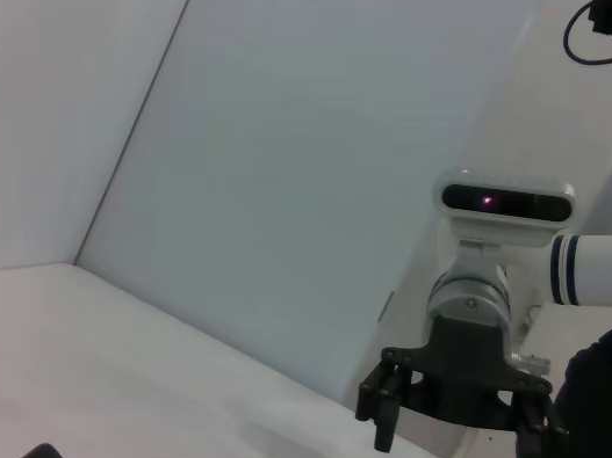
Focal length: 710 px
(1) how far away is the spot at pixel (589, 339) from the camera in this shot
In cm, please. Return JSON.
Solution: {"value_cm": 189.8}
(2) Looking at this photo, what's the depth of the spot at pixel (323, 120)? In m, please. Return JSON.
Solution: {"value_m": 0.880}
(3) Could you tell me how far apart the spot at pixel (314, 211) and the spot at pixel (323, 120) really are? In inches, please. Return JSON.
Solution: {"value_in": 4.5}
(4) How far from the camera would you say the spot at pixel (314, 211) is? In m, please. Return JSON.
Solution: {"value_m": 0.887}
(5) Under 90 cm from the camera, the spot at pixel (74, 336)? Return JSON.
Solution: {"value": true}
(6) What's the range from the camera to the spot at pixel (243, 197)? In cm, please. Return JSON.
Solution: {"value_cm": 89.5}
